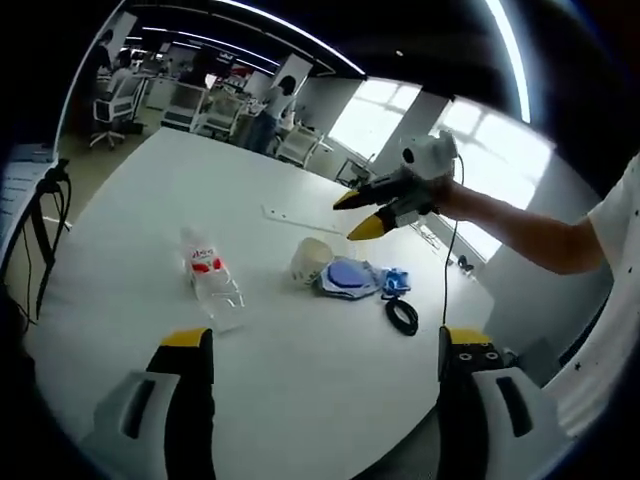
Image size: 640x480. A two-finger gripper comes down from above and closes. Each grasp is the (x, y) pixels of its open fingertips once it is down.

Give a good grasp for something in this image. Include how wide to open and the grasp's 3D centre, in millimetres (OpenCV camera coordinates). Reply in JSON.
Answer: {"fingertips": [[184, 294], [233, 276]], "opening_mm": 87, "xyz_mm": [-160, 66, 256]}

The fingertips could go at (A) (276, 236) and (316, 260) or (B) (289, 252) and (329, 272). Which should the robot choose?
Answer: B

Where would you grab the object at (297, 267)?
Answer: [[290, 247], [329, 273]]

